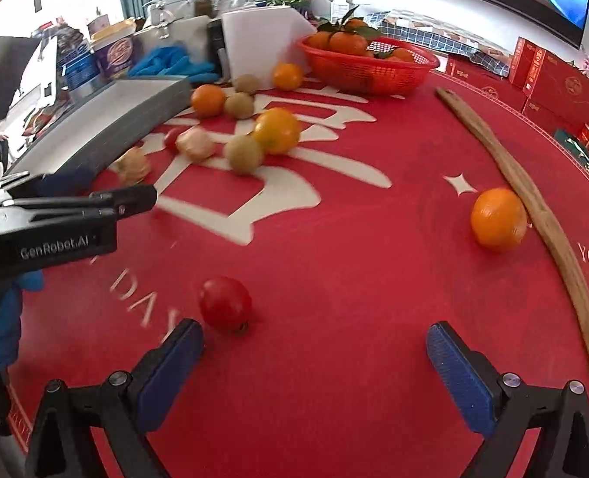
Find the distance between the point at (153,285) and the camera. -> about 12.9 centimetres
Is the point at (315,262) out past 30 centimetres from the camera? -> no
Guess how far the point at (246,383) is from the lens. -> about 9.9 centimetres
Along the viewing direction, how far away is the point at (141,372)? -> about 6.7 centimetres
Now find how far the point at (342,130) is from the point at (153,285). -> about 17.9 centimetres
The point at (254,193) and the point at (315,262): distance? -> about 6.2 centimetres
So how far away from us is the point at (381,126) in this picture? -> about 21.1 centimetres
